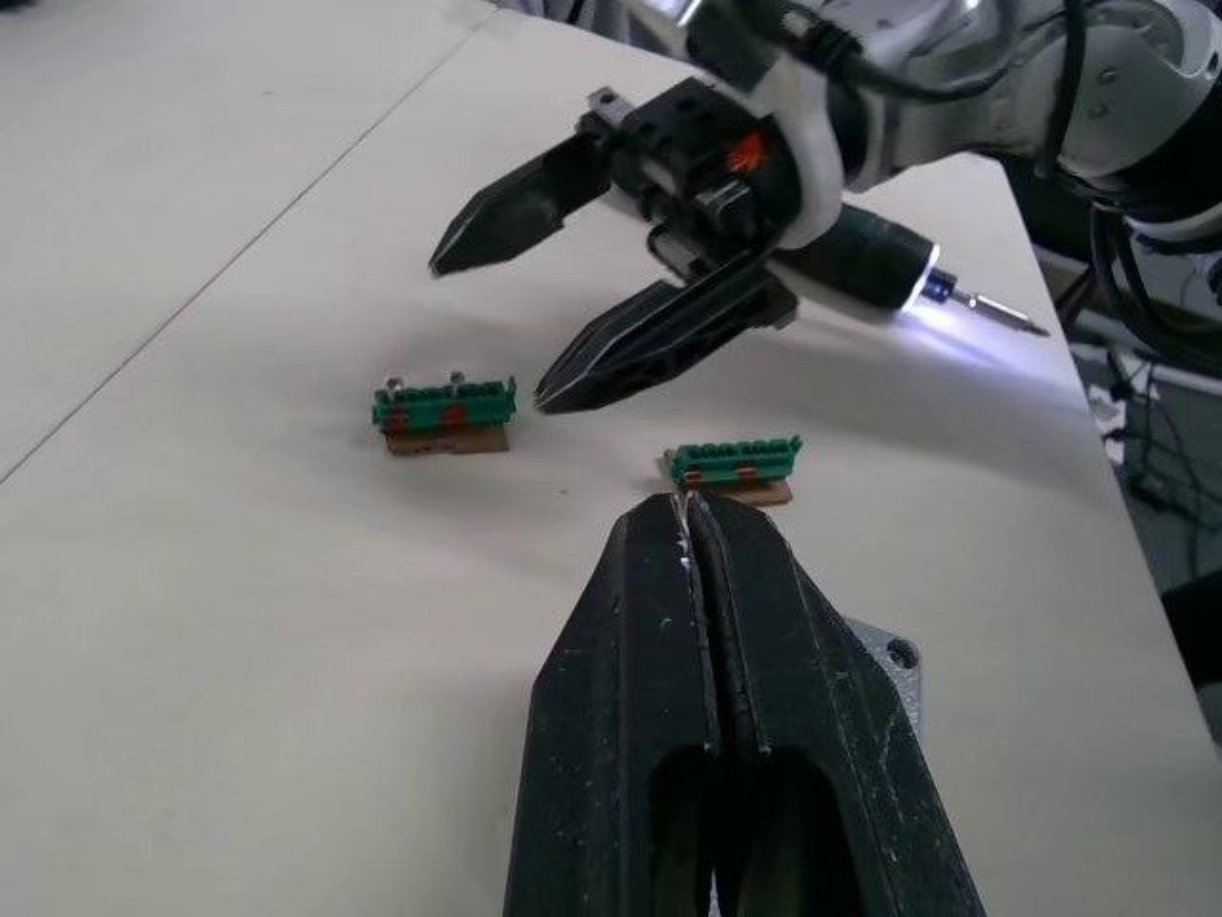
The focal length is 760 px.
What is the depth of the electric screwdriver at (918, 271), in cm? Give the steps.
True span ≈ 3.2 cm
Endpoints: (904, 306), (932, 241)
Span in pixels = √((932 − 904)² + (306 − 241)²) = 71 px
Distance from the camera = focal length × true span / span in pixels = 760 × 3.2 / 71 = 34.3 cm
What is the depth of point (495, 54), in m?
0.532
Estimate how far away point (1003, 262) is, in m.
0.457
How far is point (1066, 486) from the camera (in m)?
0.323
